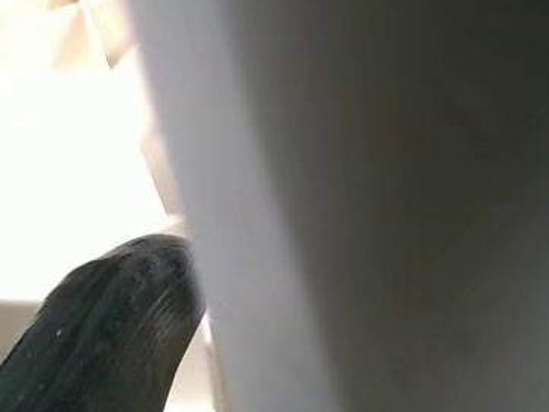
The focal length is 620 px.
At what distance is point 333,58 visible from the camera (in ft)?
0.15

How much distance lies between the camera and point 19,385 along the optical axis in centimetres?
6.0

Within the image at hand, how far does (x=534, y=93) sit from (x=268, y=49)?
0.064 feet

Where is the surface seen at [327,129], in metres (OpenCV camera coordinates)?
(0.004, -0.006, 0.049)

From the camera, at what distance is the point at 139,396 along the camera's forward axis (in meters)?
0.07

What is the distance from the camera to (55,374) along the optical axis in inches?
2.42

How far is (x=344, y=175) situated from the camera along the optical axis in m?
0.05

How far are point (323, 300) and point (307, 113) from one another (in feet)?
0.06

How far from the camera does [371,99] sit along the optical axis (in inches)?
1.88

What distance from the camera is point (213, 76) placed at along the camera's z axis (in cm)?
4.9

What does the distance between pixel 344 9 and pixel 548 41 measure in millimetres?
15

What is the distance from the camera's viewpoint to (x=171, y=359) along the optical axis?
0.267 feet

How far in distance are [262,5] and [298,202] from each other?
0.02m

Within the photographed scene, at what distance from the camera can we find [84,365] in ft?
0.21

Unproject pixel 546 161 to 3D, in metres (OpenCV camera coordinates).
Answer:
(0.020, -0.003, 0.044)

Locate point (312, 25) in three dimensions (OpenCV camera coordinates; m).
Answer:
(0.003, -0.013, 0.045)
